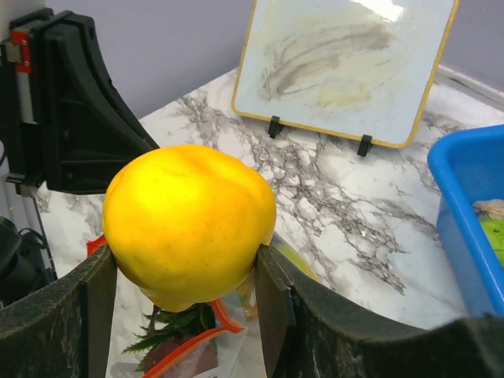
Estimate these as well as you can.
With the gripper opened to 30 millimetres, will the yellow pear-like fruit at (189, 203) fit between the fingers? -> no
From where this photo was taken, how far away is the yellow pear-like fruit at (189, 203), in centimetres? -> 12.7 centimetres
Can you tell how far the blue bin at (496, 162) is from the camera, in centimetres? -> 40.1 centimetres
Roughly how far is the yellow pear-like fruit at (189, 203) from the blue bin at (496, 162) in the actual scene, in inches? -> 16.9 inches
